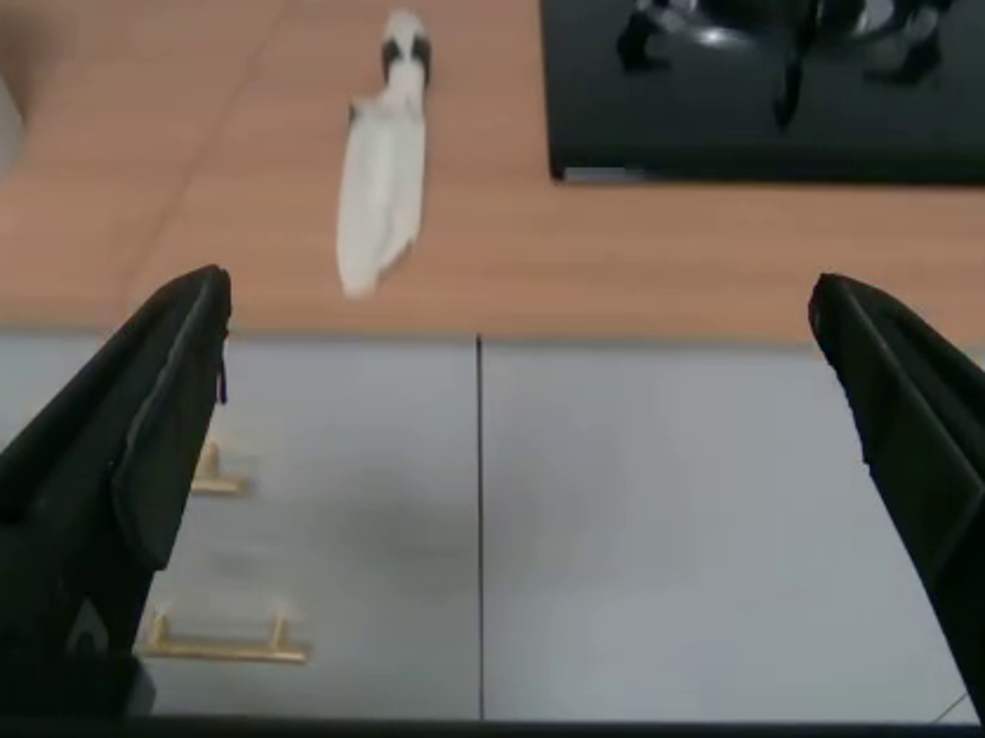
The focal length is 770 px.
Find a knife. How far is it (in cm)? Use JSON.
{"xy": [385, 156], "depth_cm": 37.8}
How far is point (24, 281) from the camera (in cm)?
33.8
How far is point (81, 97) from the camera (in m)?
0.46
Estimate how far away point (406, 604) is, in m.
0.55
